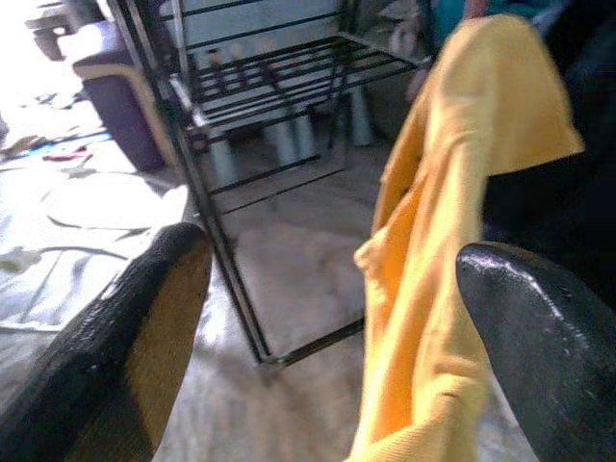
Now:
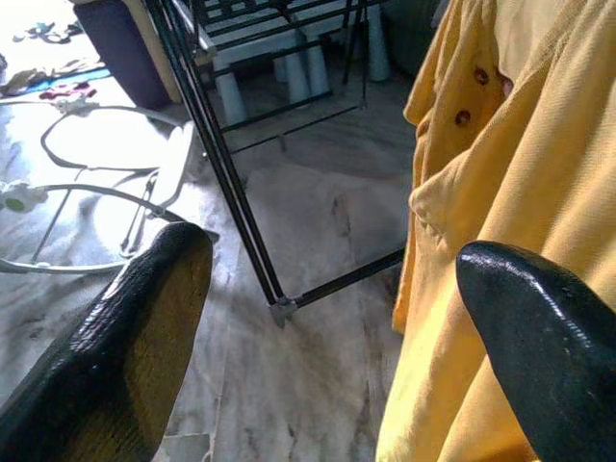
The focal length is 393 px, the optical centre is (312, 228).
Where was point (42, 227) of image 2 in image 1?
[33, 287]
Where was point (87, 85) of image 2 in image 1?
[86, 148]
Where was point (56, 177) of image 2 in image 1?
[51, 237]
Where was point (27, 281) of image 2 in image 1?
[14, 342]
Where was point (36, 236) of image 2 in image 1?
[25, 295]
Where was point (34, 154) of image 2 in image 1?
[31, 215]
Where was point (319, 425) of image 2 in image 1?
out of view
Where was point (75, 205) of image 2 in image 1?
[68, 265]
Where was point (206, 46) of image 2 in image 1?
[201, 124]
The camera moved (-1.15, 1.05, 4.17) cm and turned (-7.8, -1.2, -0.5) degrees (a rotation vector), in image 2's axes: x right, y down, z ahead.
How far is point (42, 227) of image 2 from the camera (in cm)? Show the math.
In image 1: (33, 287)
Lens distortion: small
With the camera's turn undone = (33, 287) rotated by (7.8, 1.2, 0.5) degrees = (48, 230)
Disparity in x = 48 - 42 = 6 px, too small to triangulate
Depth by eye ≈ 116.5 cm
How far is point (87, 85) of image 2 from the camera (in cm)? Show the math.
In image 1: (86, 148)
Lens distortion: small
With the camera's turn undone = (86, 148) rotated by (7.8, 1.2, 0.5) degrees = (89, 90)
Disparity in y = 90 - 85 = 5 px, too small to triangulate
Depth by eye ≈ 170.2 cm
